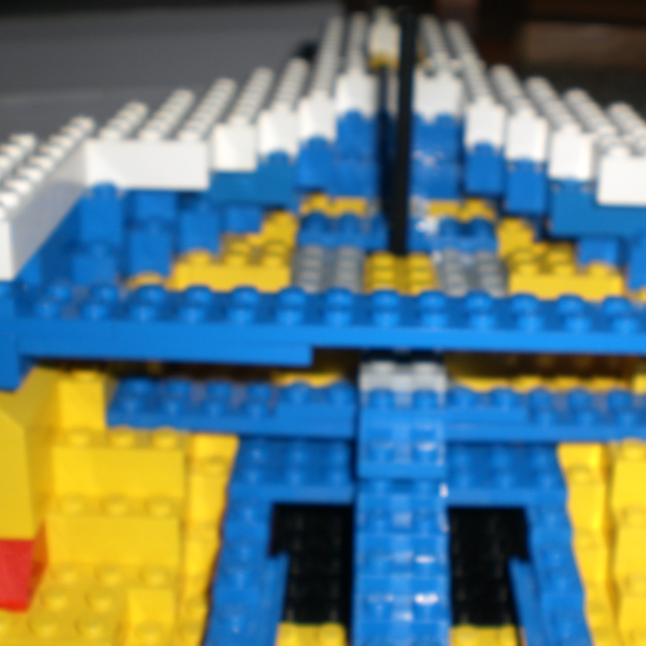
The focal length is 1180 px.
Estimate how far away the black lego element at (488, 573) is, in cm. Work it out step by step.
Edge pixels: (487, 508), (490, 625)
Physical size ~ 2.3 cm
Size in the image = sqrt((490 - 487)**2 + (625 - 508)**2) = 117 px
Depth = focal length * physical size / size in the image = 1180 * 2.3 / 117 = 23.2 cm
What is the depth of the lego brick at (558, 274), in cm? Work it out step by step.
Edge pixels: (507, 269), (622, 273)
Physical size ~ 2.6 cm
Size in the image = sqrt((622 - 507)**2 + (273 - 269)**2) = 115 px
Depth = focal length * physical size / size in the image = 1180 * 2.6 / 115 = 26.7 cm
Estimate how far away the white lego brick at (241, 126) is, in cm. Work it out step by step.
Edge pixels: (256, 68), (234, 172)
Physical size ~ 2.5 cm
Size in the image = sqrt((256 - 234)**2 + (172 - 68)**2) = 106 px
Depth = focal length * physical size / size in the image = 1180 * 2.5 / 106 = 27.8 cm
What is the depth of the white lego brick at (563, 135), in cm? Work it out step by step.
Edge pixels: (542, 77), (569, 180)
Physical size ~ 2.6 cm
Size in the image = sqrt((569 - 542)**2 + (180 - 77)**2) = 106 px
Depth = focal length * physical size / size in the image = 1180 * 2.6 / 106 = 28.9 cm
